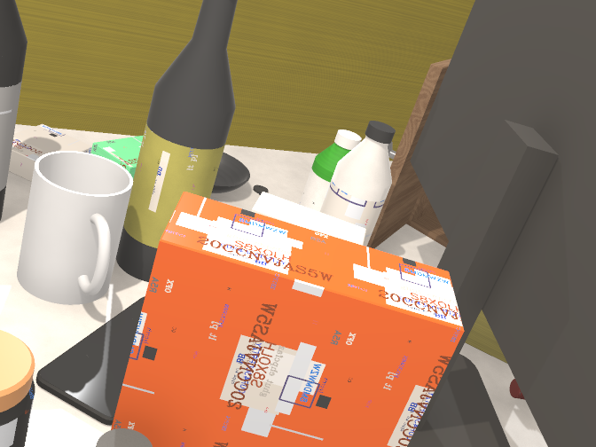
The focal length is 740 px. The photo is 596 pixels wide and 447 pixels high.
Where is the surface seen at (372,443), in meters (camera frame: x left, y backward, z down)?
(-0.043, -0.419, 0.125)

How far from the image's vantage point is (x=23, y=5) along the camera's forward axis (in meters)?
0.945

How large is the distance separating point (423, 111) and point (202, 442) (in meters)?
0.528

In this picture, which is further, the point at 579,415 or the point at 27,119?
the point at 27,119

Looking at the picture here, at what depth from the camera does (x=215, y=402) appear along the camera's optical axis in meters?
0.413

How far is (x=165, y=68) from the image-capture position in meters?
1.075

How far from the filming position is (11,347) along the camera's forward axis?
0.399m

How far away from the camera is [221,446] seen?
1.399 ft

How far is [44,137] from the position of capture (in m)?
0.883

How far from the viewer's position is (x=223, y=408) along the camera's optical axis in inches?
16.31

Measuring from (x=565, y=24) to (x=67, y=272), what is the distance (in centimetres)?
45.9

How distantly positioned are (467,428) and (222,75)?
0.387 metres

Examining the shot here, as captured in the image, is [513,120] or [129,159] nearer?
[513,120]

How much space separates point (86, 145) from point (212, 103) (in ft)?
0.974

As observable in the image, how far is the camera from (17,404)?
0.387 metres

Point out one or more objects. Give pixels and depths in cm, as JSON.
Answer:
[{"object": "mug", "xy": [73, 226], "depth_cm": 62.8}]

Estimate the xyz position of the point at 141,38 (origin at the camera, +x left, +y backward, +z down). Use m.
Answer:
(0.218, -1.035, -0.258)
